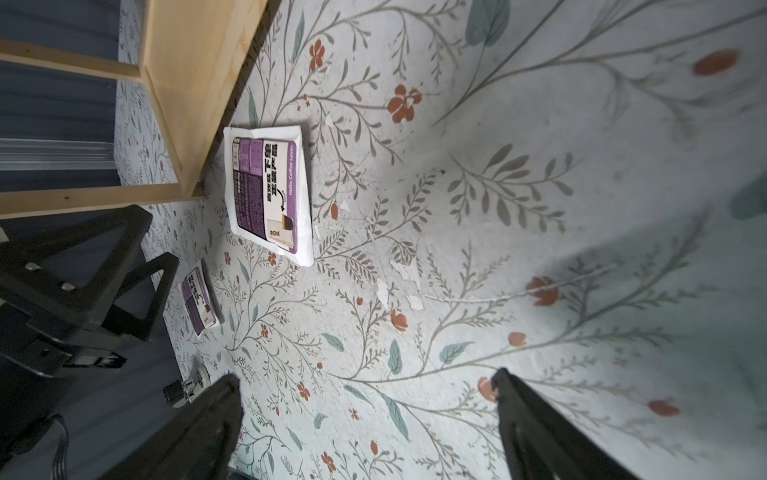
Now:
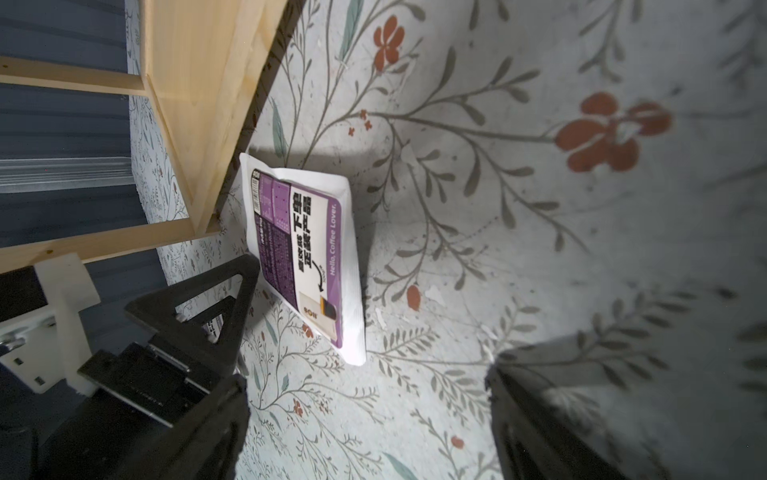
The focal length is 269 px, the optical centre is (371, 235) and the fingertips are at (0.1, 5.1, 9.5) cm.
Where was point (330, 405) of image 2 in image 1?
[287, 315]
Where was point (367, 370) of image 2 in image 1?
[310, 274]
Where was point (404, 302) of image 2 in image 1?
[329, 216]
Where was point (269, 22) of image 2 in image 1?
[247, 35]
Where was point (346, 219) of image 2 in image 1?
[299, 154]
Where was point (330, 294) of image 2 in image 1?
[289, 210]
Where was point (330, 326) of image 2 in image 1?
[288, 237]
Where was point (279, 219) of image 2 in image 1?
[254, 167]
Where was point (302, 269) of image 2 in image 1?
[269, 199]
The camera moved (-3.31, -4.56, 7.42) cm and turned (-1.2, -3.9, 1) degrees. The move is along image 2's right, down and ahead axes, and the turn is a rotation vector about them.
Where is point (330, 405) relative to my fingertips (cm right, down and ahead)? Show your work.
Same point in image 1: (287, 315)
Lens distortion: small
With the camera's turn undone = (287, 315) rotated by (1.2, 3.9, -1) degrees = (308, 309)
Parallax in y = 309 − 405 = -96 px
Pixels from centre = 309 − 235 = 74 px
Depth = (focal length × move down − pixels from centre × move ahead) ÷ parallax = (269 × (-4.56) − 74 × 7.42) ÷ (-96) = (-1226.64 − 549.08) ÷ (-96) = -1775.72 ÷ (-96) = 18.5 cm
Right of the camera ≈ -2.9 cm
Down from the camera ≈ 10.9 cm
Offset = (right, down, depth) − fingertips = (-2.9, 10.9, 18.5) − (0.1, 5.1, 9.5) = (-3.0, 5.8, 9.0) cm
Between the fingers? no
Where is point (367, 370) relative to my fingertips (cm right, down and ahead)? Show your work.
Same point in image 1: (310, 274)
Lens distortion: small
With the camera's turn undone = (310, 274) rotated by (1.2, 3.9, -1) degrees = (330, 269)
Parallax in y = 269 − 370 = -101 px
Pixels from centre = 269 − 235 = 34 px
Depth = (focal length × move down − pixels from centre × move ahead) ÷ parallax = (269 × (-4.56) − 34 × 7.42) ÷ (-101) = (-1226.64 − 252.28) ÷ (-101) = -1478.92 ÷ (-101) = 14.6 cm
Right of the camera ≈ -0.2 cm
Down from the camera ≈ 6.9 cm
Offset = (right, down, depth) − fingertips = (-0.2, 6.9, 14.6) − (0.1, 5.1, 9.5) = (-0.3, 1.8, 5.1) cm
Between the fingers? no
